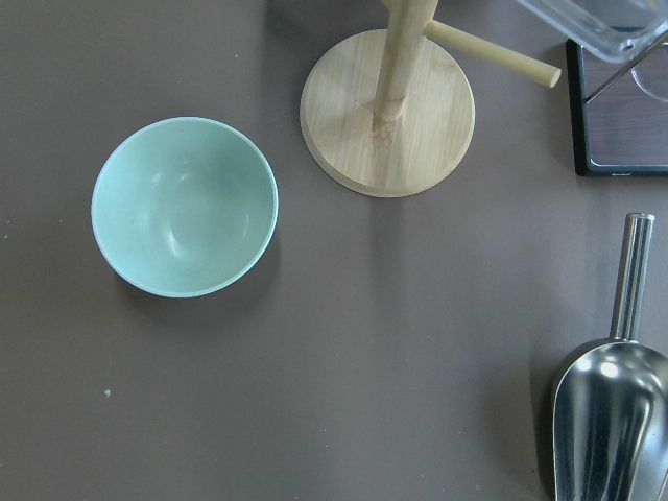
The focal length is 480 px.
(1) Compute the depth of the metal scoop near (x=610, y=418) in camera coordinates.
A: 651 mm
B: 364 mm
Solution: B: 364 mm
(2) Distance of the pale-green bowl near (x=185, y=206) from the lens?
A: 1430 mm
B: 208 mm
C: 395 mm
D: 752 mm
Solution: C: 395 mm
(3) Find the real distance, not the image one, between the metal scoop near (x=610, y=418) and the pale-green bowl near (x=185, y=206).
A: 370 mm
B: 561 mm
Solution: A: 370 mm
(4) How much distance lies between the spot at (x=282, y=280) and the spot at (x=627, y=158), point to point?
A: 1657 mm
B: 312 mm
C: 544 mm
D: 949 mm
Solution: B: 312 mm
